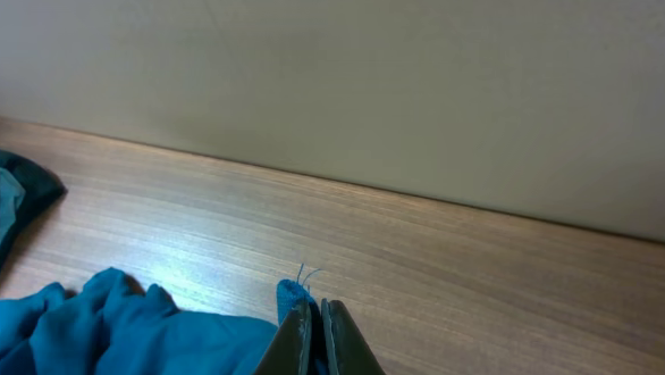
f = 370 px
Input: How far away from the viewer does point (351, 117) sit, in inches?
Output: 16.2 in.
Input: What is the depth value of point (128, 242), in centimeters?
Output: 58.2 cm.
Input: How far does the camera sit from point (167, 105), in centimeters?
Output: 51.1 cm.
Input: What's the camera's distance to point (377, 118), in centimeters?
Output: 40.0 cm.
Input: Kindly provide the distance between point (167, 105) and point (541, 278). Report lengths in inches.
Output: 21.5 in.
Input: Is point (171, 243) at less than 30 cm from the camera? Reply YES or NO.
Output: NO.
